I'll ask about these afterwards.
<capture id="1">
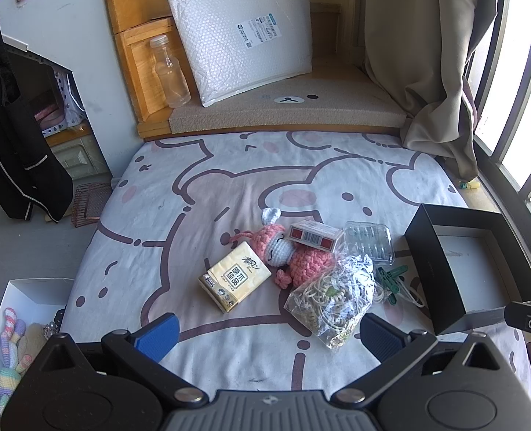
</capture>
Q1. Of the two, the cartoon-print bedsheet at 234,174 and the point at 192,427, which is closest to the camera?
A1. the point at 192,427

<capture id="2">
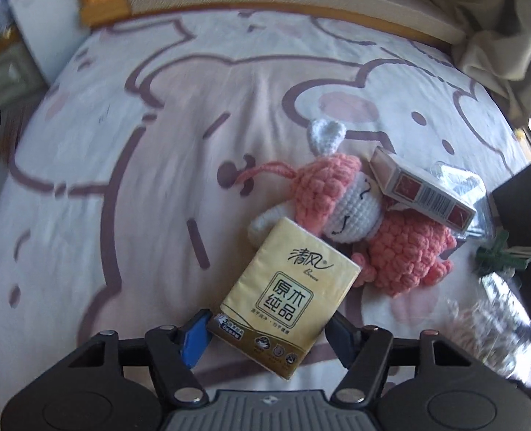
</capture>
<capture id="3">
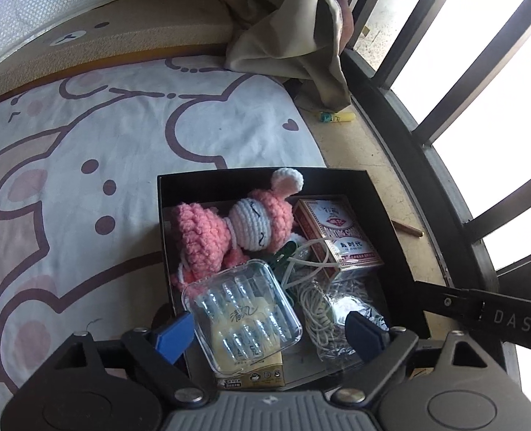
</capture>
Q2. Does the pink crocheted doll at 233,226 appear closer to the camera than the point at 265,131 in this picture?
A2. yes

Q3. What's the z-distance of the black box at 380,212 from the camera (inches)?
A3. about 9.7 in

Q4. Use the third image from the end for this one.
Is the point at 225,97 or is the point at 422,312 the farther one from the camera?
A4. the point at 225,97

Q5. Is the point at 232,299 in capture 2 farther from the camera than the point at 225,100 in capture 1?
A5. no

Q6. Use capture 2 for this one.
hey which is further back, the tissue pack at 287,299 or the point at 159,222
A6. the point at 159,222

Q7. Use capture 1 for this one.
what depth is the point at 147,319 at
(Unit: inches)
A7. about 12.2 in

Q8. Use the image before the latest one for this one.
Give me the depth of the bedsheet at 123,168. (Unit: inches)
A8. about 7.6 in

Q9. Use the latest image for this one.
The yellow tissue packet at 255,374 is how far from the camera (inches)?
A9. about 6.9 in

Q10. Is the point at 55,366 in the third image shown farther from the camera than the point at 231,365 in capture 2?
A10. no

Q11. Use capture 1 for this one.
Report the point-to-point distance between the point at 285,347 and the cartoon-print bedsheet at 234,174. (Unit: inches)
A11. about 12.6 in

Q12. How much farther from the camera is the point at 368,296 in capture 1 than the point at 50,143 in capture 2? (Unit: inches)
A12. 3.3 in

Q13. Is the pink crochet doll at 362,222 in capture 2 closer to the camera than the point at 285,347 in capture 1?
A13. yes

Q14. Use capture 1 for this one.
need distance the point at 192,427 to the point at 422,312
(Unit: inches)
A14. about 13.9 in

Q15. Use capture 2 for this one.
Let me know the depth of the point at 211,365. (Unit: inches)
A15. about 5.6 in

